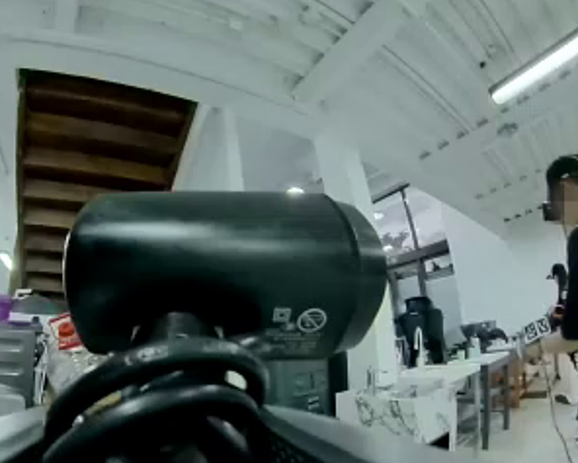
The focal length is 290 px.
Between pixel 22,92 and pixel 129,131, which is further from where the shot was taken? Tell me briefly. Pixel 129,131, I'd say.
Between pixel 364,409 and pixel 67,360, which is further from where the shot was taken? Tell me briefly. Pixel 364,409, I'd say.
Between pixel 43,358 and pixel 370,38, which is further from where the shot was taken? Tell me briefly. Pixel 370,38, I'd say.
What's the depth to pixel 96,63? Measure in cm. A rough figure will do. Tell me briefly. 137 cm or so.
